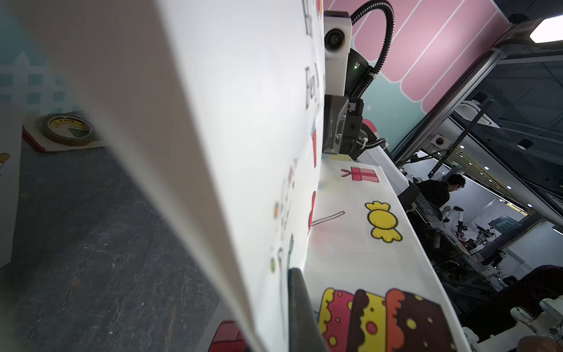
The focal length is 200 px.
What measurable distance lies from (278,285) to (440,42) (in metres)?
0.804

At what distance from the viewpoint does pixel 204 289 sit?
447 mm

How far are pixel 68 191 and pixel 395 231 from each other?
62.8 cm

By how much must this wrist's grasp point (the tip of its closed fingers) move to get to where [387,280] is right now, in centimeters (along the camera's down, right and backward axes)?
(0.7, 5.7, -1.4)

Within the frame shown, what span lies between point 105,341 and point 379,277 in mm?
430

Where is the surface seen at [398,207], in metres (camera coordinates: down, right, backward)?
(0.029, 0.095, -0.164)

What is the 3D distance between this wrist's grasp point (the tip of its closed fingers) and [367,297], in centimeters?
4.5

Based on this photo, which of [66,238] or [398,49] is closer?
[66,238]

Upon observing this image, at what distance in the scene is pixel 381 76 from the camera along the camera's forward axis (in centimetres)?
62.8

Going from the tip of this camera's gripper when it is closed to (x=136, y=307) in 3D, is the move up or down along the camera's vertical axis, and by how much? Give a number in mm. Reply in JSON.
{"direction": "down", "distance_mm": 182}

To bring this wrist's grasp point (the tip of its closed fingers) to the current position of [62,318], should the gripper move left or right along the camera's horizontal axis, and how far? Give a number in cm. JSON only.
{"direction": "left", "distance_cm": 33.6}

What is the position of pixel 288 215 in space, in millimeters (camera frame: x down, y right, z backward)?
(20, 2, -96)

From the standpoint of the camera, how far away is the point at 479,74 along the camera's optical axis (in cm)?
59.3

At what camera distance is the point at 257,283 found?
6.2cm

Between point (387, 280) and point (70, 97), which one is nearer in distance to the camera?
point (387, 280)

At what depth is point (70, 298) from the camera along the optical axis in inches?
12.50

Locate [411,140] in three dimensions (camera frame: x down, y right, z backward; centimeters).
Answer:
(-10.0, 44.5, -69.0)

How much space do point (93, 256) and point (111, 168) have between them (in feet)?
0.835

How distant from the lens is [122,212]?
1.533 feet

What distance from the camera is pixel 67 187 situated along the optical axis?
0.438 m

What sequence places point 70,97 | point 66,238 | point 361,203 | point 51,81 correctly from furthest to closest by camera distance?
point 70,97, point 51,81, point 66,238, point 361,203

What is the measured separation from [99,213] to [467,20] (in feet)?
3.515

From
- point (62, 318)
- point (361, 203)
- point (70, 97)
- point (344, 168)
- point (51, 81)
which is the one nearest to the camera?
point (361, 203)

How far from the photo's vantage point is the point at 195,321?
1.281ft

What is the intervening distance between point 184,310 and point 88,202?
312 mm

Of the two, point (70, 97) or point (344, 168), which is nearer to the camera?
point (344, 168)

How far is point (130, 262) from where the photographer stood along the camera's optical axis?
402mm
